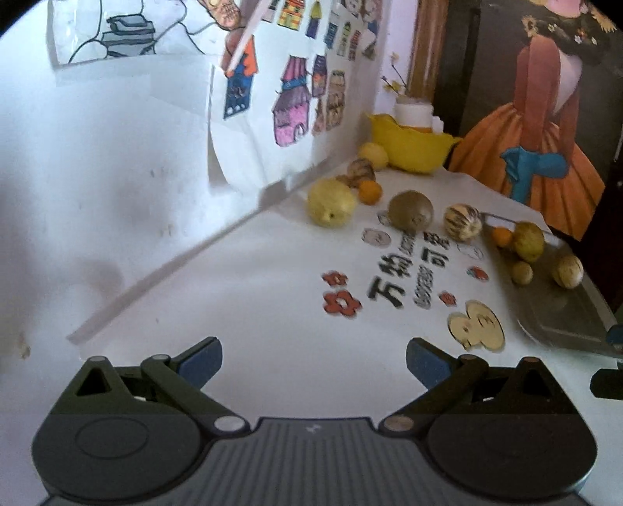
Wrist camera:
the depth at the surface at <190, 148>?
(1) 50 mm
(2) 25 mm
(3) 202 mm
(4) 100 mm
3
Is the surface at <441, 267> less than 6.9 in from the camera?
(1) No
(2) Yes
1
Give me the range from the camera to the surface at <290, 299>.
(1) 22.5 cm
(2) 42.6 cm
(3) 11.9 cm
1
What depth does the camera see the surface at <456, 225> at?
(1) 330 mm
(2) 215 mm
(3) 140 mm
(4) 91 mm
1
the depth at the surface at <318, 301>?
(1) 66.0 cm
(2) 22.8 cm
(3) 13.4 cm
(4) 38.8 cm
2
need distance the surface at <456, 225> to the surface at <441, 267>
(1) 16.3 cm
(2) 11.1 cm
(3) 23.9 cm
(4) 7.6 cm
4
